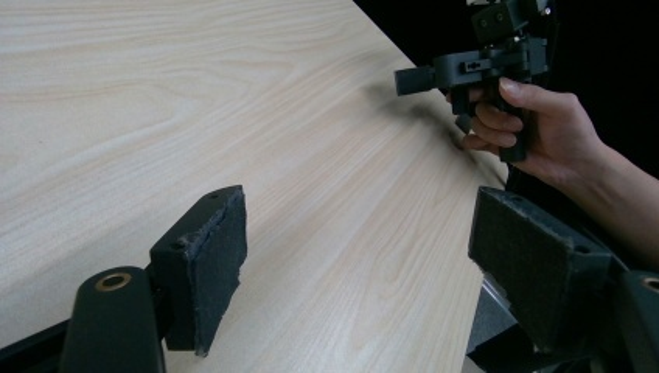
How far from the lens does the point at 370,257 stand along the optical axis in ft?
0.712

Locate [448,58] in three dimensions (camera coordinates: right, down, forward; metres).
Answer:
(0.090, -0.098, 0.256)

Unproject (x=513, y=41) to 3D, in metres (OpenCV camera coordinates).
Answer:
(0.154, -0.122, 0.280)

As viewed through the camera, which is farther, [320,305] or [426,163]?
[426,163]

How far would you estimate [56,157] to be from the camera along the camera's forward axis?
5.81 inches

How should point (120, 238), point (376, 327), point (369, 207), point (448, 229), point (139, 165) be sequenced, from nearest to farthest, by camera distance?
point (120, 238) → point (139, 165) → point (376, 327) → point (369, 207) → point (448, 229)

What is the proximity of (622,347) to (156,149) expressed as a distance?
190 mm

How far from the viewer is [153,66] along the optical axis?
20.3 centimetres

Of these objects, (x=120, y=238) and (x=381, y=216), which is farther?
(x=381, y=216)

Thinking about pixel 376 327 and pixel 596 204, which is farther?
pixel 596 204

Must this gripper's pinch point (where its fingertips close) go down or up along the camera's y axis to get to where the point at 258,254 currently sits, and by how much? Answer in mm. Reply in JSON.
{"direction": "down", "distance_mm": 28}

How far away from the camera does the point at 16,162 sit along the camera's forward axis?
0.139 m

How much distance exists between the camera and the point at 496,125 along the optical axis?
1.032 ft

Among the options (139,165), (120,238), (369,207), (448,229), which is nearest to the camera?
(120,238)

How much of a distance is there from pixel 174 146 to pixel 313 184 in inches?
3.40

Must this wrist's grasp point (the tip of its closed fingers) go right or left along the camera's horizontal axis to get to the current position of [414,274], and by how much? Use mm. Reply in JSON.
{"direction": "right", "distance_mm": 48}

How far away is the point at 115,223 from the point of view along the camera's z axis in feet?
0.483

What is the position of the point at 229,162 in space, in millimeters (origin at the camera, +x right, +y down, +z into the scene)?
(-59, -14, 197)

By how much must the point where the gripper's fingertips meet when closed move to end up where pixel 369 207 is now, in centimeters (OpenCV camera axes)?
(1.8, 0.7, 12.8)

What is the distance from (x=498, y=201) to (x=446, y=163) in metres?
0.270

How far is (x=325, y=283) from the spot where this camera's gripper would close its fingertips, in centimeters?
8.9

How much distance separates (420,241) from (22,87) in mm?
247

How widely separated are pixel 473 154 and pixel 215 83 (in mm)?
289

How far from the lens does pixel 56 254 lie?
130mm

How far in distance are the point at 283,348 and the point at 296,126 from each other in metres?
0.148

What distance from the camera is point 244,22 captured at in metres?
0.279

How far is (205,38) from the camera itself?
243 millimetres
